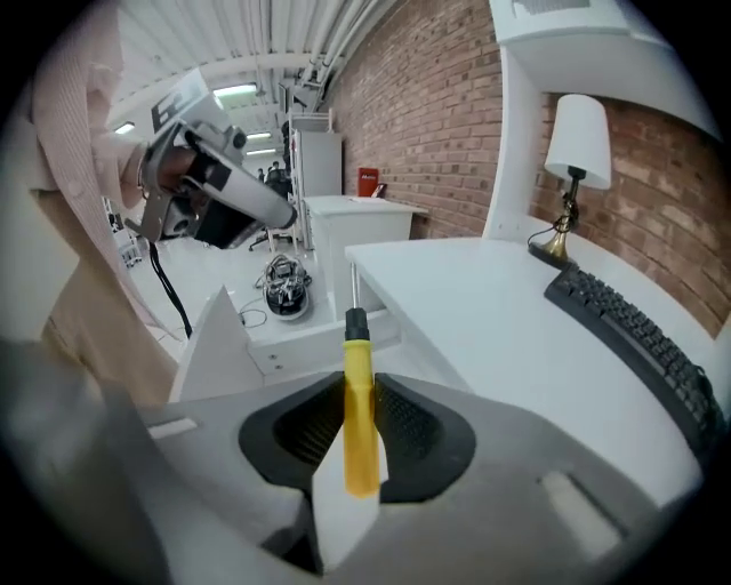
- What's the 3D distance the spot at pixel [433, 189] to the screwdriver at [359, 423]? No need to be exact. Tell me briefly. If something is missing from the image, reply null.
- About 42 inches.
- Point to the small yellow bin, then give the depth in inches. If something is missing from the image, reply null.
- null
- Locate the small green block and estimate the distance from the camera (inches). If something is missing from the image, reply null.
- null
